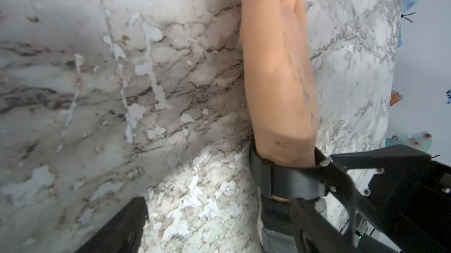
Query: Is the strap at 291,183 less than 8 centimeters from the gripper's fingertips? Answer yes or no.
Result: Yes.
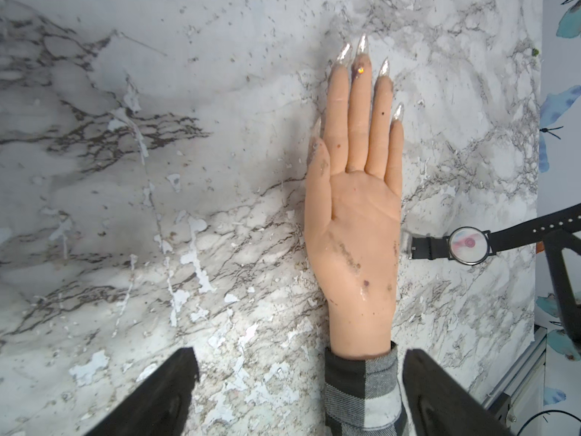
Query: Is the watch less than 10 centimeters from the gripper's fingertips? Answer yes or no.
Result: No.
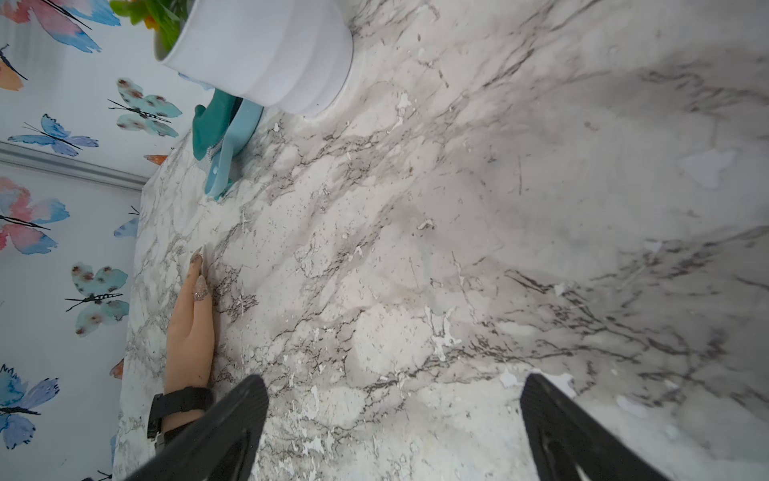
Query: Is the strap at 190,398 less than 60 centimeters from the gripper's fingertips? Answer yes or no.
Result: Yes.
